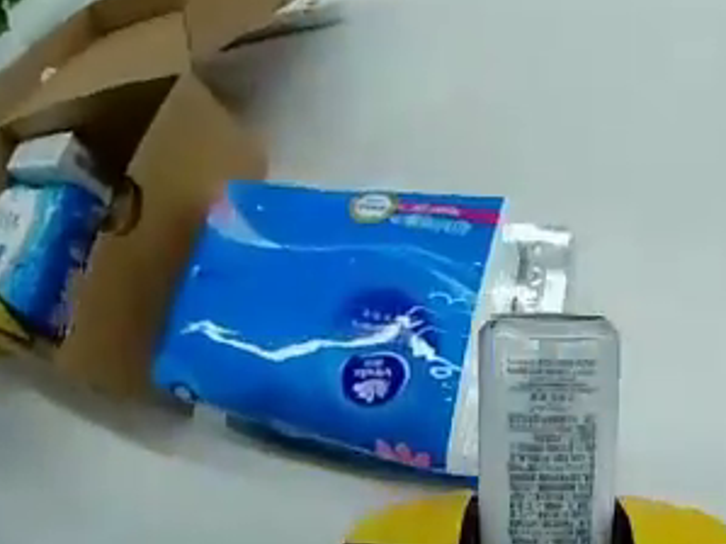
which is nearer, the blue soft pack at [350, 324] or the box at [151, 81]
That would be the blue soft pack.
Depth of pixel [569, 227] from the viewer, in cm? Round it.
Around 22 cm.
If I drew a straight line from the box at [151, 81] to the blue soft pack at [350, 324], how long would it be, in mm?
I'd say 188 mm.
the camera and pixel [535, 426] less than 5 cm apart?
No.
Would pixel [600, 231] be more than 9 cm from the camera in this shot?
Yes.
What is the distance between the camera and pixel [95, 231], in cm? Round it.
I'd say 34 cm.
